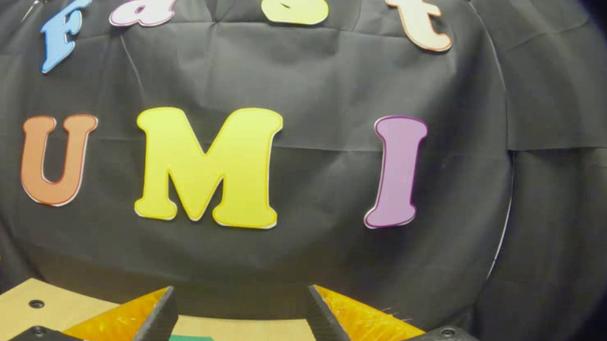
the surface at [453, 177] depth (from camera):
68.8 centimetres
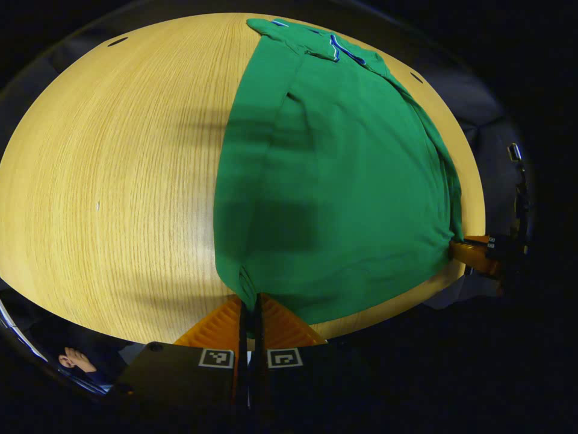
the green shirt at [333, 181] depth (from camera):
18.2 centimetres
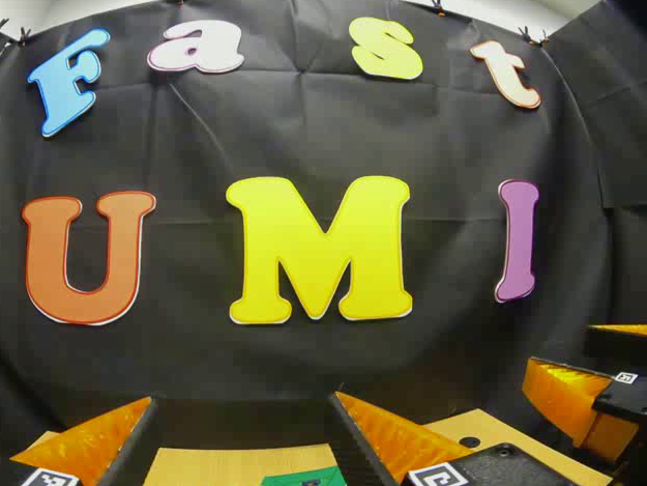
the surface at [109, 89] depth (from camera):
54.5 centimetres
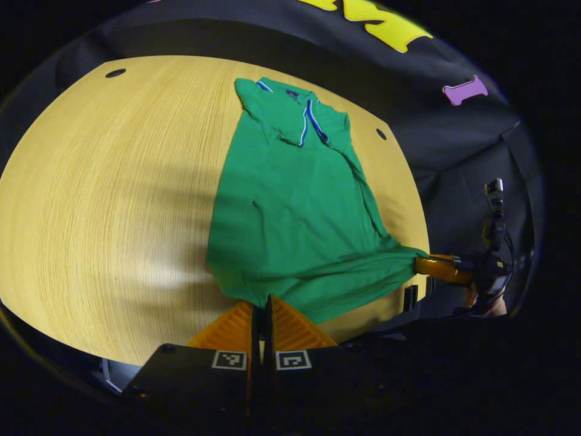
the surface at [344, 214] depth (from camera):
30.5 centimetres
